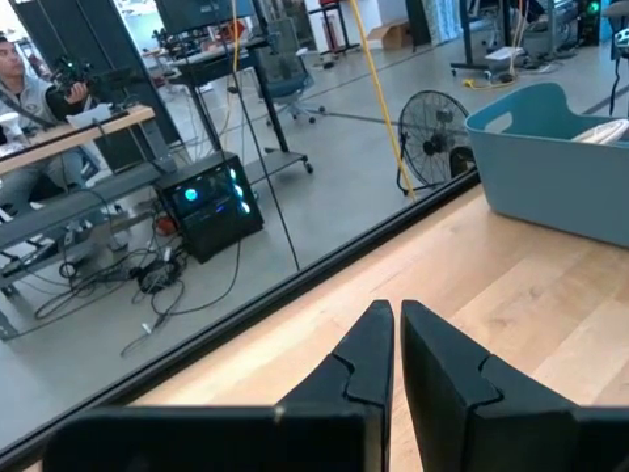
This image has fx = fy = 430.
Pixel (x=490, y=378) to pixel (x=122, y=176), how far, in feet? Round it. 9
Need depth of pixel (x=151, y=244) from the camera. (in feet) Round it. 10
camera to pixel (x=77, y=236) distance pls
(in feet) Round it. 9
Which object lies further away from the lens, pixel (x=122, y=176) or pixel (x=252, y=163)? pixel (x=252, y=163)
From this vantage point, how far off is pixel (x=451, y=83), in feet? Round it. 15
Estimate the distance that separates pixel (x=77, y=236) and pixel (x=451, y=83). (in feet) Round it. 13
